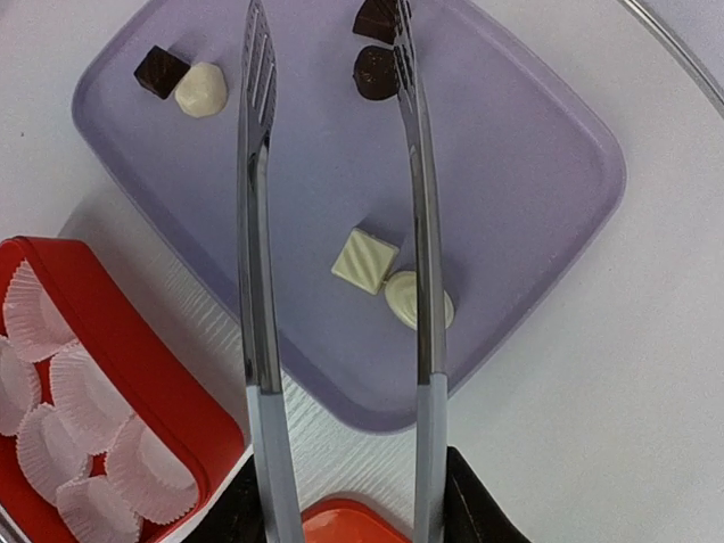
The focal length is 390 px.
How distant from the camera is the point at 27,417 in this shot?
19.4cm

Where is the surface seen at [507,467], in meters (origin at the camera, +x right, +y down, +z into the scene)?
(0.087, 0.116, 0.203)

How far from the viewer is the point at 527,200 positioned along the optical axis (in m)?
0.197

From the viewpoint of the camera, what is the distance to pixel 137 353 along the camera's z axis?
18.0 centimetres

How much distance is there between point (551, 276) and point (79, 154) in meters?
0.307

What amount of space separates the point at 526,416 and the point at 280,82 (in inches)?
9.33

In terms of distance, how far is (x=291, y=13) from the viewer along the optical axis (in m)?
0.200

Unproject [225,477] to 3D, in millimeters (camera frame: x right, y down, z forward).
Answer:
(-73, 112, 183)

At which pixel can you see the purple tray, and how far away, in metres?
(533, 169), 0.196 metres

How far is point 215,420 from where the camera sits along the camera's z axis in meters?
0.193

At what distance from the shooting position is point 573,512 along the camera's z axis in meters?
0.201

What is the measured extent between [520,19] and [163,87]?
0.224 metres

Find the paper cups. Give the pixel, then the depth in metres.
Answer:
[66,391], 0.195 metres

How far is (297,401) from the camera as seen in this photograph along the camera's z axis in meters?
0.207

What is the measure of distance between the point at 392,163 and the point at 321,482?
18.5 cm

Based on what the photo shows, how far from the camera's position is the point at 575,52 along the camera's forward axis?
19.6cm
